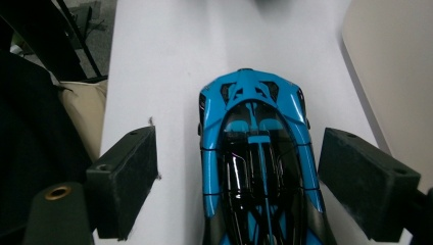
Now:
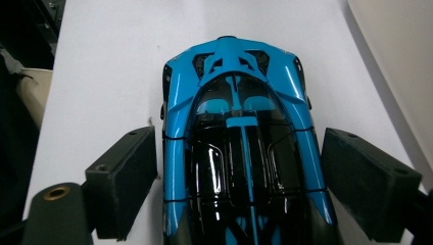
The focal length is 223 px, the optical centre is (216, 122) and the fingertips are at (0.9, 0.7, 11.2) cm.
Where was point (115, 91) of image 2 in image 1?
[157, 110]
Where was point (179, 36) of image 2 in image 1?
[205, 64]
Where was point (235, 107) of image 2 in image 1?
[253, 127]
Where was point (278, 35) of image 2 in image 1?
[285, 65]
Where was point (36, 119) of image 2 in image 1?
[77, 127]
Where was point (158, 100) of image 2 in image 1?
[191, 118]
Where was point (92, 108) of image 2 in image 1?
[139, 123]
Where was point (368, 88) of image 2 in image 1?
[357, 110]
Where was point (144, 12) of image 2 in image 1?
[176, 44]
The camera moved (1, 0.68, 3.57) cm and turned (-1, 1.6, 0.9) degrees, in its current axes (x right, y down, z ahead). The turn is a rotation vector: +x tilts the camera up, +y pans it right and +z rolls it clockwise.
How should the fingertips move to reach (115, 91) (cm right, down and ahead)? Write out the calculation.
In image 1: (157, 110)
Lens distortion: small
Without the rotation = (157, 110) rotated by (1, -1.6, -0.9) degrees = (150, 107)
Shift in x = 150 - 115 = 35 px
Pixels from centre = 150 - 216 = -66 px
Depth = (focal length × move right - pixels from centre × move ahead) / shift = (223 × 1 - (-66) × 3.57) / 35 = (223 - (-235.62)) / 35 = 458.62 / 35 = 13.1 cm
Right of the camera = (x - centre x) × depth / focal length = (115 - 216) × 13.1 / 223 = -5.9 cm
Down from the camera = (y - centre y) × depth / focal length = (91 - 122) × 13.1 / 223 = -1.8 cm
Offset = (right, down, depth) - fingertips = (-5.9, -1.8, 13.1) - (0.9, 0.7, 11.2) = (-6.8, -2.5, 1.9) cm
Would closing now pinch that exact spot? no
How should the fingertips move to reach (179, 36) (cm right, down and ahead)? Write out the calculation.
In image 1: (205, 64)
Lens distortion: small
Without the rotation = (205, 64) rotated by (1, -1.6, -0.9) degrees = (198, 60)
Shift in y = 60 - 36 = 24 px
Pixels from centre = 60 - 122 = -62 px
Depth = (focal length × move down - pixels from centre × move ahead) / shift = (223 × 0.68 - (-62) × 3.57) / 24 = (151.64 - (-221.34)) / 24 = 372.98 / 24 = 15.5 cm
Right of the camera = (x - centre x) × depth / focal length = (179 - 216) × 15.5 / 223 = -2.6 cm
Down from the camera = (y - centre y) × depth / focal length = (36 - 122) × 15.5 / 223 = -6.0 cm
Offset = (right, down, depth) - fingertips = (-2.6, -6.0, 15.5) - (0.9, 0.7, 11.2) = (-3.5, -6.7, 4.3) cm
Would closing now pinch that exact spot? no
